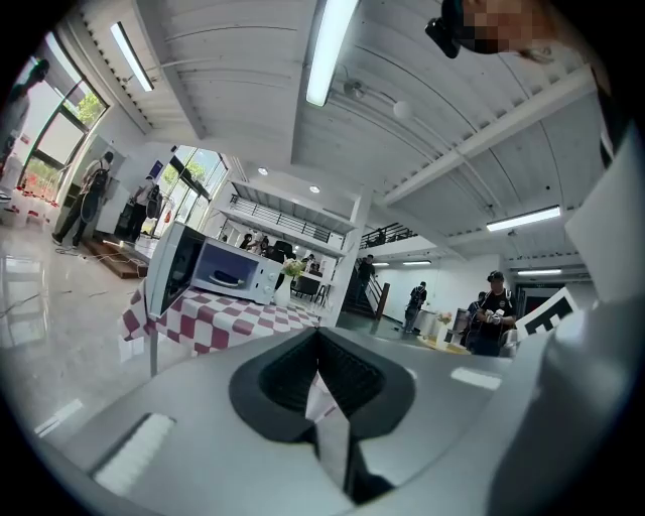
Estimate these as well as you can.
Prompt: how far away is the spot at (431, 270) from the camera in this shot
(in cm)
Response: around 429.2 cm

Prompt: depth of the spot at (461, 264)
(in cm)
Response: around 345.2 cm

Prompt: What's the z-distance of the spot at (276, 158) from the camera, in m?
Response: around 2.372 m

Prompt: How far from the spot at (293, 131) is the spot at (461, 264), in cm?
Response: around 512.7 cm

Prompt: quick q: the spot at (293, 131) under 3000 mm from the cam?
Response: yes

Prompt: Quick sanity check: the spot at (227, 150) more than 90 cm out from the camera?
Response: yes

